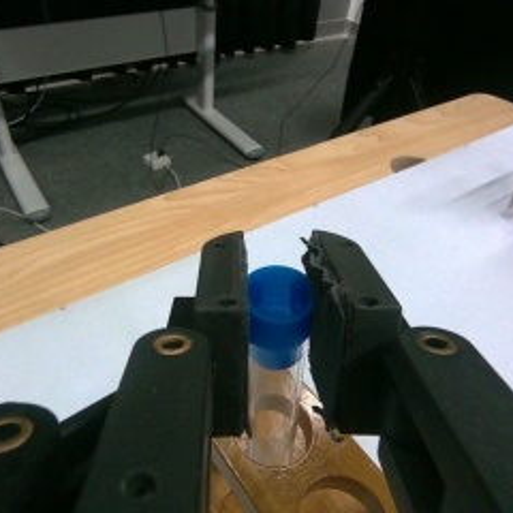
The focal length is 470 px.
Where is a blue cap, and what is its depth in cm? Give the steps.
Location: (278, 283)
Edge pixels: (280, 266), (280, 368)
Apparent size = 368 − 266 = 102 px
Actual size ≈ 2.1 cm
Depth = focal length × actual size ÷ apparent size = 470 × 2.1 ÷ 102 = 9.7 cm
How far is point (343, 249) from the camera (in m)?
0.095
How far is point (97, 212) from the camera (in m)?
1.345
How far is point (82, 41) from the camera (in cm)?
146.4
